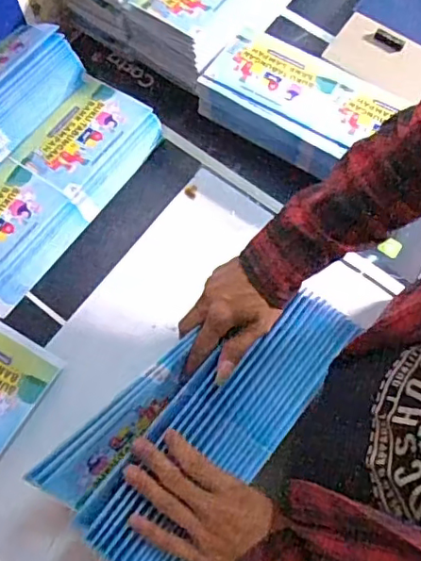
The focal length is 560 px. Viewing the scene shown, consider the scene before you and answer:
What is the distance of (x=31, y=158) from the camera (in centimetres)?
67.8

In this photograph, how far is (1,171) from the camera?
68.7 centimetres

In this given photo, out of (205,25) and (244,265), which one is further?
(205,25)

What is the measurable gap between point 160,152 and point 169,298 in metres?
0.20

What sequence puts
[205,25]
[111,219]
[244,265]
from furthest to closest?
[111,219]
[205,25]
[244,265]

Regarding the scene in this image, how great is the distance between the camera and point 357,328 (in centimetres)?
56.7

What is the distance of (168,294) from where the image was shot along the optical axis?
0.69m

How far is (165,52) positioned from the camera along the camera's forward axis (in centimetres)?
70.4

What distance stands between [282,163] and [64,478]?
472mm

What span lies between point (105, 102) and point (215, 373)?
0.38 metres

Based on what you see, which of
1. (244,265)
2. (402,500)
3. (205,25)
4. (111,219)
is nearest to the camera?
(402,500)

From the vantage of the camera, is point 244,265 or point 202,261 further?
point 202,261

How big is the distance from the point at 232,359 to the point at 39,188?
0.31 metres

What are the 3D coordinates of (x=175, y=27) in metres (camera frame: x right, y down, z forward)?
(-0.044, -0.310, 0.649)

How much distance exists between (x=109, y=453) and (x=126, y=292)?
192mm

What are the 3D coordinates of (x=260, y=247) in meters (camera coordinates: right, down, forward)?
(0.048, -0.034, 0.536)

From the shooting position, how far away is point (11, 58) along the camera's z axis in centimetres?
64.9

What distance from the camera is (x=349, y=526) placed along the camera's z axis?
372 millimetres

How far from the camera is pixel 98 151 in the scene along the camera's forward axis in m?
0.67

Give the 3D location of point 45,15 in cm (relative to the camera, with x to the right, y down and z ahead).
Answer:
(-23.3, -37.5, 75.1)

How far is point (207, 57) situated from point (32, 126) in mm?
240

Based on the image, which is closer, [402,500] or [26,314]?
[402,500]

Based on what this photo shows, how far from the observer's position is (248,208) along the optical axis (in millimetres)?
729
